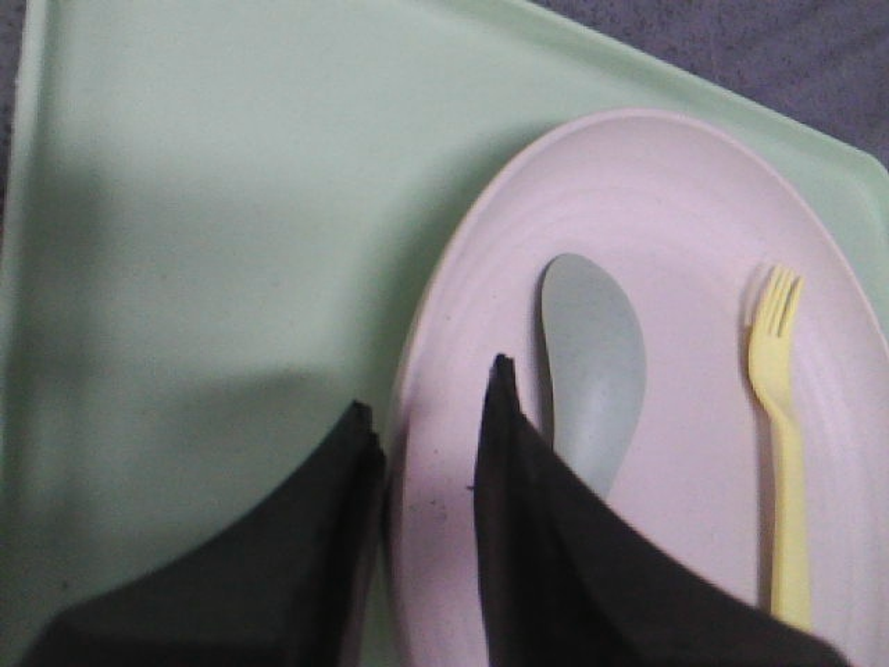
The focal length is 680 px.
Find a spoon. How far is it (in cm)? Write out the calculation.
Position in the image: (591, 325)
Endpoints: (585, 259), (608, 489)
Span in pixels = √((608 − 585)² + (489 − 259)²) = 231 px
True span ≈ 6.4 cm
Distance = focal length × true span ÷ span in pixels = 680 × 6.4 ÷ 231 = 18.8 cm
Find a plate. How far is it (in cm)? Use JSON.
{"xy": [643, 191], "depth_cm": 22.3}
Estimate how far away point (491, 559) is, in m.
0.12
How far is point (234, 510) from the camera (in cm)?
13.8
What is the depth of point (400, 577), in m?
0.13
